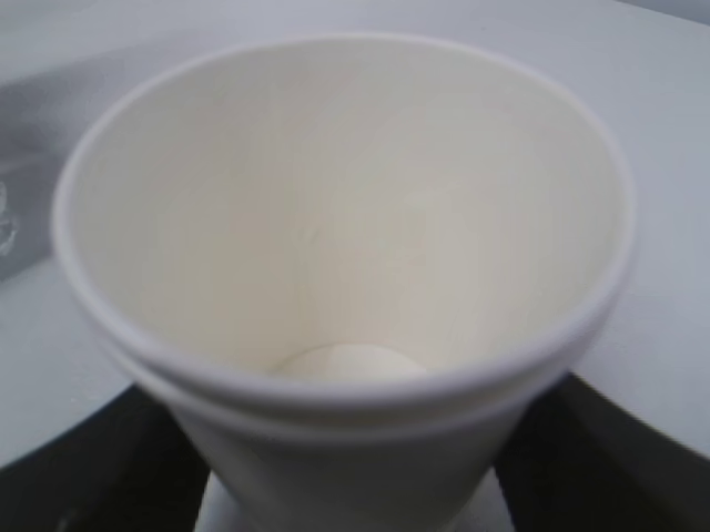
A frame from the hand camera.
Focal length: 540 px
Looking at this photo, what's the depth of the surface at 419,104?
About 0.108 m
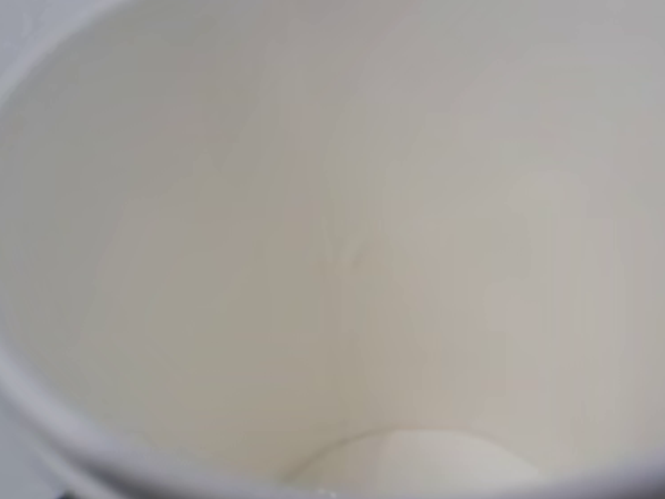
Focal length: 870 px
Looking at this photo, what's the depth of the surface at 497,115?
About 0.113 m
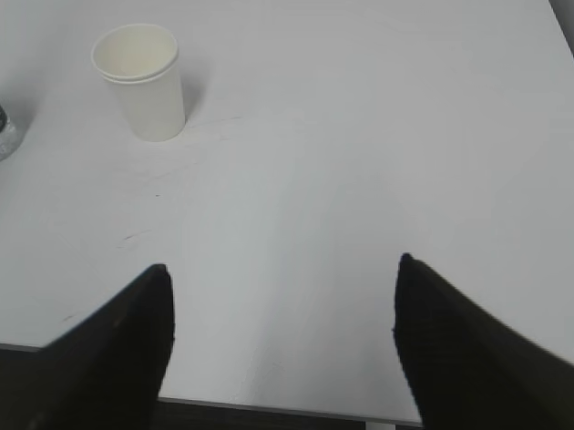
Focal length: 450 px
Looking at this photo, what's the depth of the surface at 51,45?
About 0.513 m
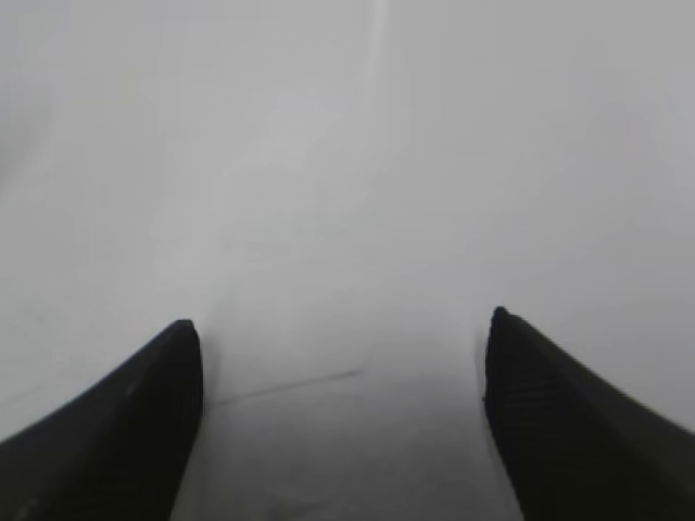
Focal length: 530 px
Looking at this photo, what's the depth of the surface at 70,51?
About 0.230 m
